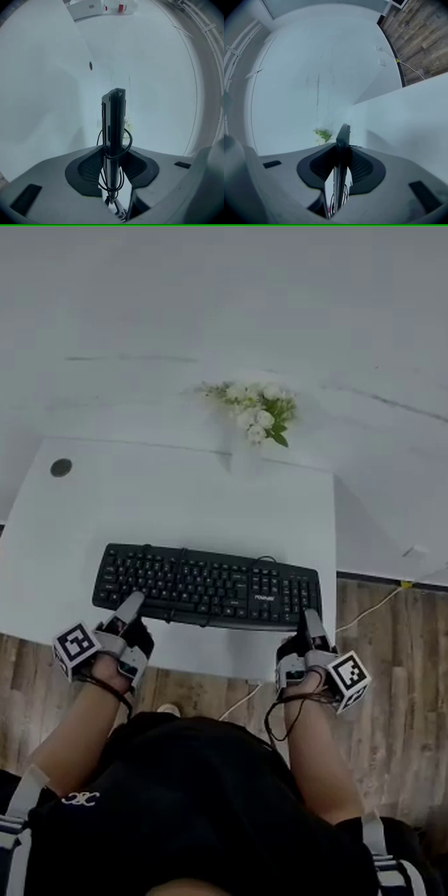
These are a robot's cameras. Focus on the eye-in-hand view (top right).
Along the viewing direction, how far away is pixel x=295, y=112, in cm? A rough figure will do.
About 60 cm.
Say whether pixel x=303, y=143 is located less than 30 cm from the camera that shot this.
No.
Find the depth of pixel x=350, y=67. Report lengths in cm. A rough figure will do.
About 60 cm.
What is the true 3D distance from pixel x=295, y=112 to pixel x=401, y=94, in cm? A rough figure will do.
About 74 cm.
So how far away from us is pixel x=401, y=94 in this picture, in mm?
About 107 mm.
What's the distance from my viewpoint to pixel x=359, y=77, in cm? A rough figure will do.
About 60 cm.
